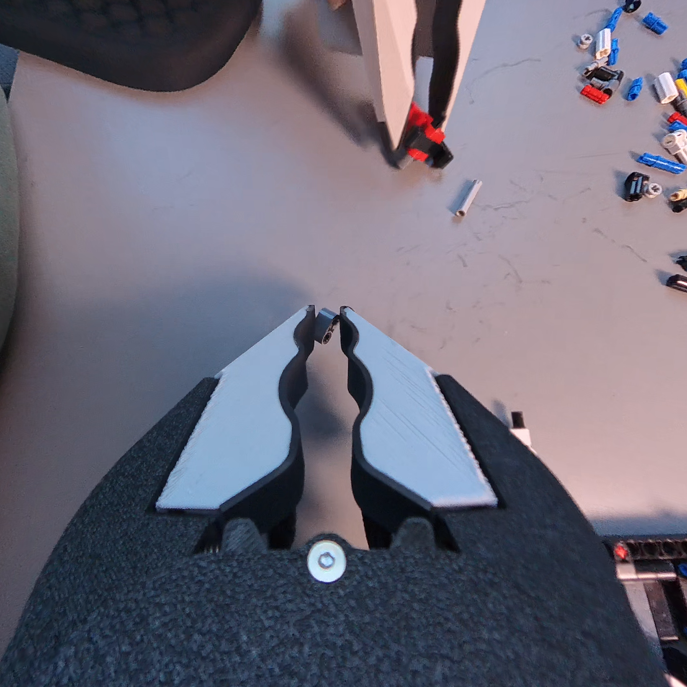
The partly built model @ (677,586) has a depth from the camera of 147 mm.
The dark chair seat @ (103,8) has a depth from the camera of 184 mm.
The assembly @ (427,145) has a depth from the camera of 183 mm.
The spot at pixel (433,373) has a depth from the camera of 99 mm.
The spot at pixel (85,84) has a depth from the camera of 195 mm.
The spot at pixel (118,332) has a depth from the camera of 164 mm.
